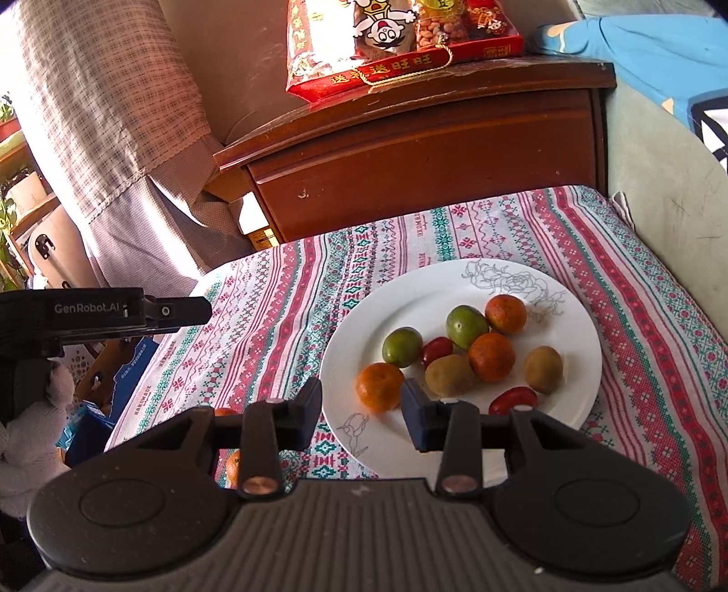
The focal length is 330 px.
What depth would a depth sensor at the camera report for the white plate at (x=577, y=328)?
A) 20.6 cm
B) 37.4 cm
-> A) 20.6 cm
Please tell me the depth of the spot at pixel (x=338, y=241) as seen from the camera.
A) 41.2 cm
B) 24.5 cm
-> A) 41.2 cm
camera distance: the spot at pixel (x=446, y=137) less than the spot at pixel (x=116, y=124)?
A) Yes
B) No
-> A) Yes
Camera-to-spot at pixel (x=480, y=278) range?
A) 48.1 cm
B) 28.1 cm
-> B) 28.1 cm
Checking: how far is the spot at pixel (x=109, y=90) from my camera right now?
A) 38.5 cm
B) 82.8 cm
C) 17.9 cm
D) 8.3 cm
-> A) 38.5 cm
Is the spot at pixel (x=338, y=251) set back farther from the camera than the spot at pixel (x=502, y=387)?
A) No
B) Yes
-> B) Yes
